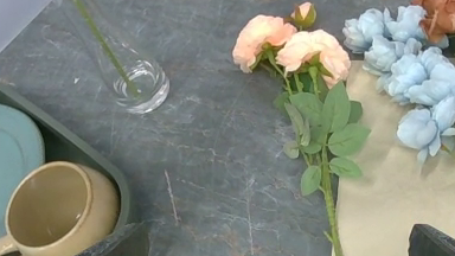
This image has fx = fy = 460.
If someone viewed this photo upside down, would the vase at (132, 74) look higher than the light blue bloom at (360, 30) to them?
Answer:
yes
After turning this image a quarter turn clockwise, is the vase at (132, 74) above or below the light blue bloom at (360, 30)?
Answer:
above
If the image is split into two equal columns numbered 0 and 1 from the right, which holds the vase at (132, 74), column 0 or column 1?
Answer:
column 1
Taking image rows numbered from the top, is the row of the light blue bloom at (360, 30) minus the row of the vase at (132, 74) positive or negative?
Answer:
negative
